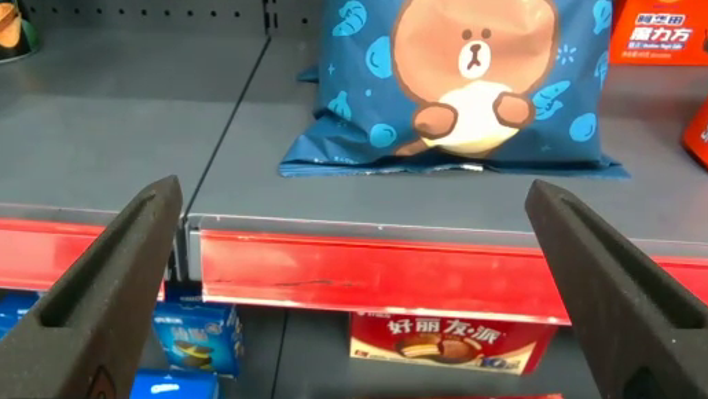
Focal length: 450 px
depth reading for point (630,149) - 12.7 in
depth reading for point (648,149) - 12.7 in
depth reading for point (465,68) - 9.9 in
